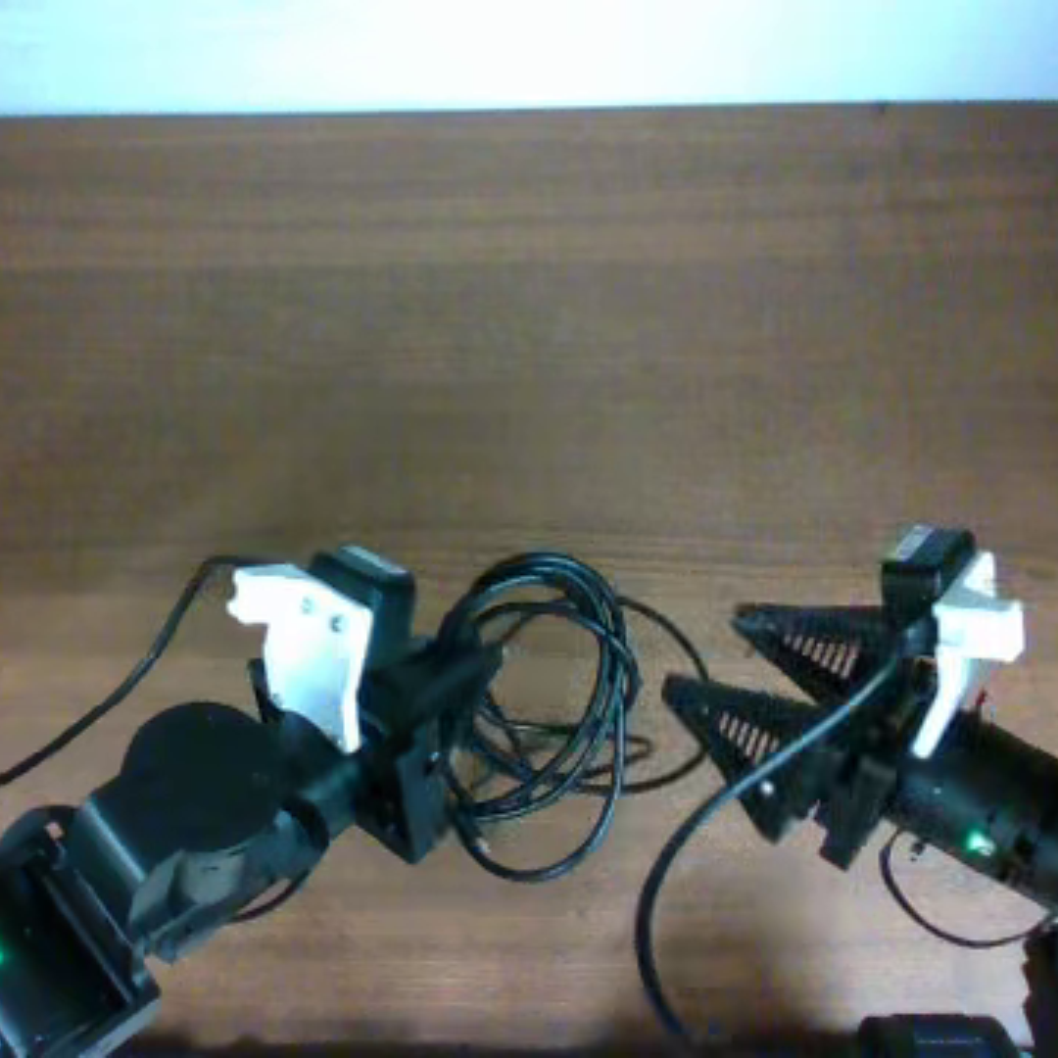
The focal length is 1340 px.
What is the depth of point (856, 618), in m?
0.61
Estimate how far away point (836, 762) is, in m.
0.54
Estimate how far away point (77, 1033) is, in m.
0.47
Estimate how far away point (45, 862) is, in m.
0.52
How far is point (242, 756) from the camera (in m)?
0.47
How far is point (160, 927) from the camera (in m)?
0.50
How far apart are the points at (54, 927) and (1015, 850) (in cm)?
37.3
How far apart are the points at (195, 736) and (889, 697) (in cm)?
28.8
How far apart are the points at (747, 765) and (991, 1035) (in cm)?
24.9
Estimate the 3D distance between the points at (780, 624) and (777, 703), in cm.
8.0
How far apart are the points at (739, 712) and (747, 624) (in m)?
0.08
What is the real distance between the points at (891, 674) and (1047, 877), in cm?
9.7
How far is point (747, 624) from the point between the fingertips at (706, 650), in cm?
3.4
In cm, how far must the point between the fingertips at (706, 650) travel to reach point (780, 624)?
3.9
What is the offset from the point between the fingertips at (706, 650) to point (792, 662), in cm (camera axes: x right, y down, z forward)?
4.4, 0.7, 1.5
